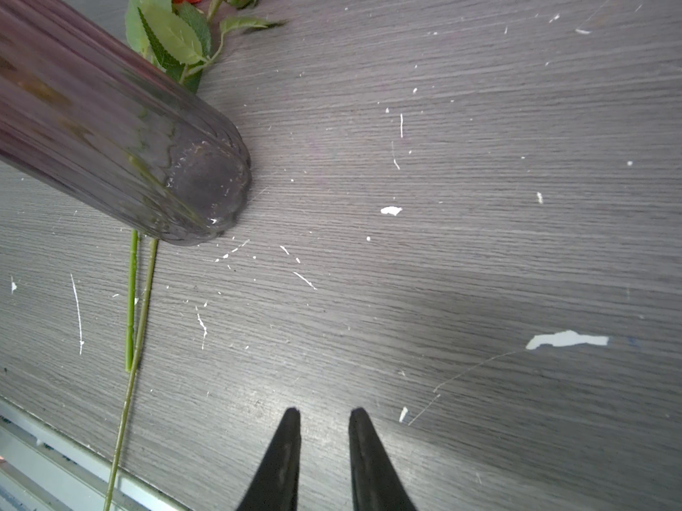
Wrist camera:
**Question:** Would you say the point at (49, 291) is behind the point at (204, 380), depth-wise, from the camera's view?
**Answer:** Yes.

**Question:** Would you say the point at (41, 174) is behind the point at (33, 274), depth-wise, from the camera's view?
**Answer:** No.

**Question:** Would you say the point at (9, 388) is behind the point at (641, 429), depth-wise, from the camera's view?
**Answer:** Yes.

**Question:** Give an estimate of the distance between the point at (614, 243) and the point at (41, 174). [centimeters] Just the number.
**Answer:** 30.0

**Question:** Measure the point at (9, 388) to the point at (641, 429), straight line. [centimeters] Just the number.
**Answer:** 49.9

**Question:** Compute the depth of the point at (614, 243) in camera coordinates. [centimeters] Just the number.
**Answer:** 15.2

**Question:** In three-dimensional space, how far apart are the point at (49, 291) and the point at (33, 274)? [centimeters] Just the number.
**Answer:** 3.9

